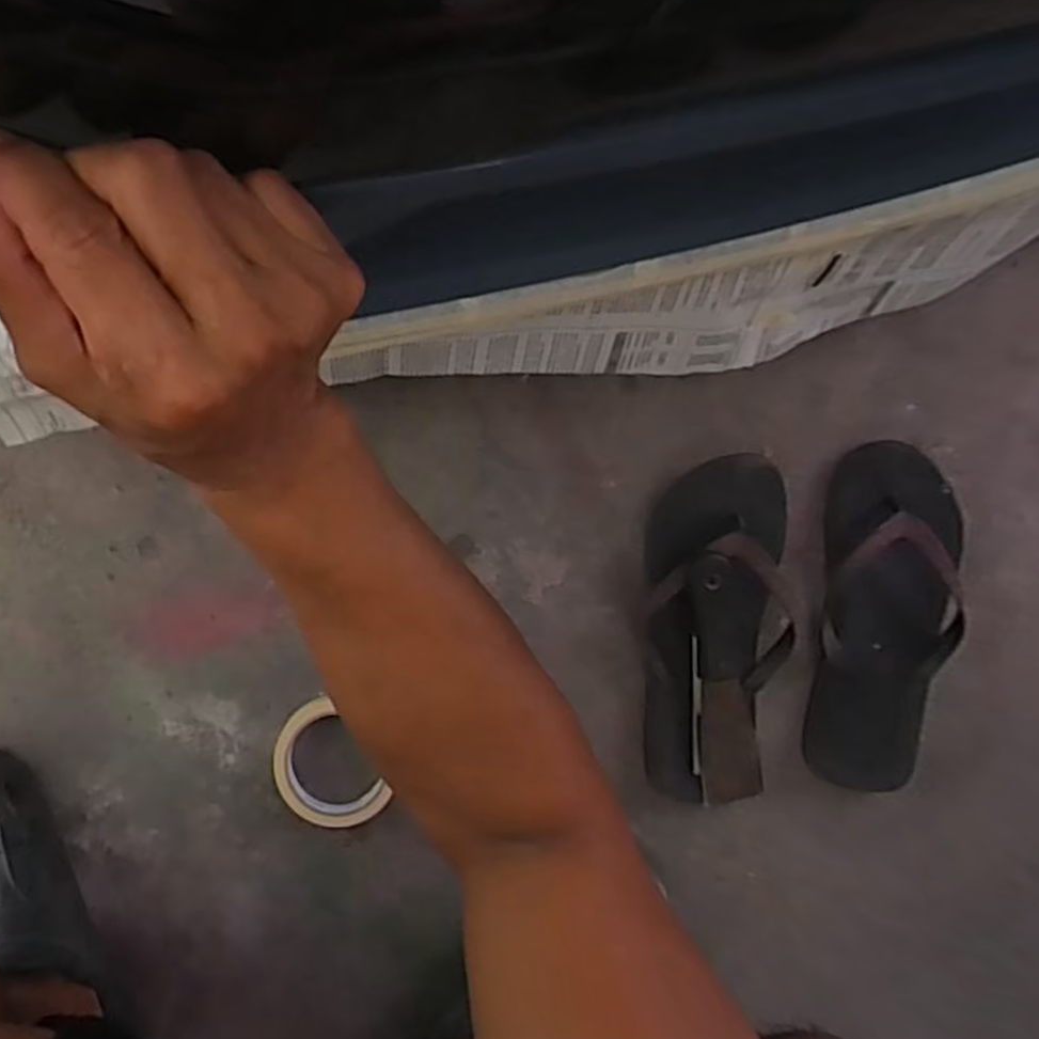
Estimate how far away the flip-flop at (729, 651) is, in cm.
66.0
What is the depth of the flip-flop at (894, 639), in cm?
67.0
